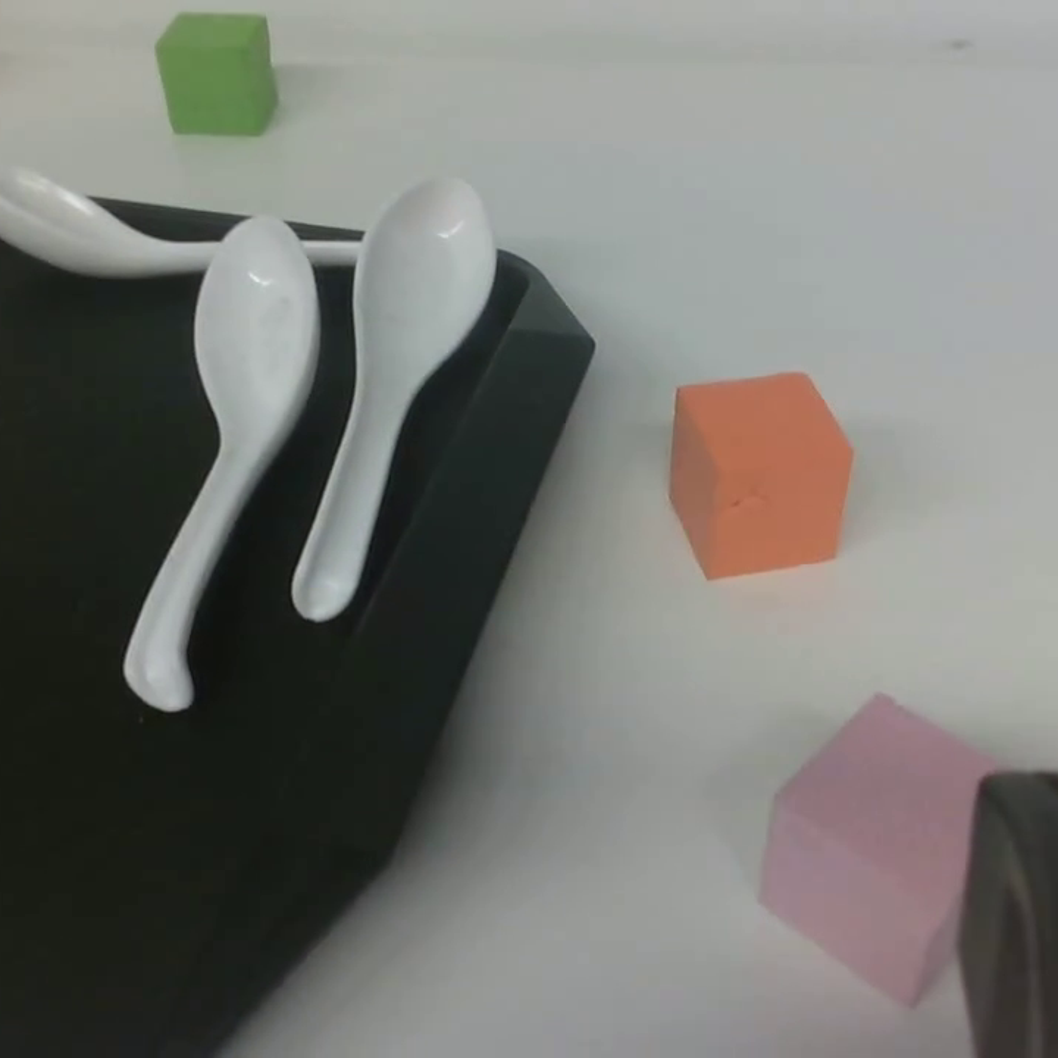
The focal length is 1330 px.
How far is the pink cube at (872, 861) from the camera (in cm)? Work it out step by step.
Actual size ≈ 4.6 cm
Edge pixels: (822, 945), (949, 733)
Size in the image = √((949 - 822)² + (945 - 733)²) = 247 px
Distance = focal length × actual size / size in the image = 1330 × 4.6 / 247 = 24.8 cm
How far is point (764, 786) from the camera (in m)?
0.28
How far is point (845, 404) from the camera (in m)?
0.38
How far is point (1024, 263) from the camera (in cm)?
43.5
